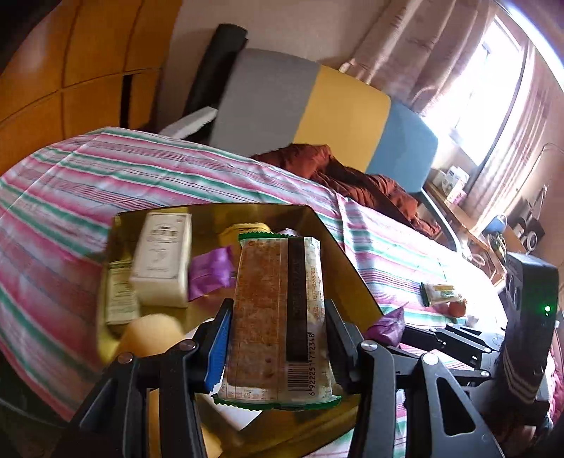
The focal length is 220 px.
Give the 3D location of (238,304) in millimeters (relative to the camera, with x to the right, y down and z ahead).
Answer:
(-20, 29, 107)

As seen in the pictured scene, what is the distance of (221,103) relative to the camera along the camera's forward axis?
806 millimetres

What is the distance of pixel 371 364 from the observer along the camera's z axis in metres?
0.065

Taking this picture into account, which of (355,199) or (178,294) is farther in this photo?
(355,199)

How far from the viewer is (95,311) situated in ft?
0.549

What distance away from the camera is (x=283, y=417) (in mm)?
164

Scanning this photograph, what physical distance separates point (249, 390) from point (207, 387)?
22 mm

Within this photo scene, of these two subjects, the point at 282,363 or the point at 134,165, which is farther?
the point at 134,165

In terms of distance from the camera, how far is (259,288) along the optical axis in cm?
11.3

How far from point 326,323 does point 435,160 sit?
164.9 centimetres

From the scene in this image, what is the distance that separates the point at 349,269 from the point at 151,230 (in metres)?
0.237

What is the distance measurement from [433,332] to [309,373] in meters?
0.147

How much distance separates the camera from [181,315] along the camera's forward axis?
0.682 ft

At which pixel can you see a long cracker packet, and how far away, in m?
[279,317], 0.101 m

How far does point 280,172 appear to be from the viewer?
491mm

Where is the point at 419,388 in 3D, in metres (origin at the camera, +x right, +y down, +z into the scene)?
(0.051, 0.051, 0.053)

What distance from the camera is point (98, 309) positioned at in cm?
13.2

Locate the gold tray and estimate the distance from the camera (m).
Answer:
[338,254], 0.274 m

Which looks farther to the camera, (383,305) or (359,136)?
(359,136)
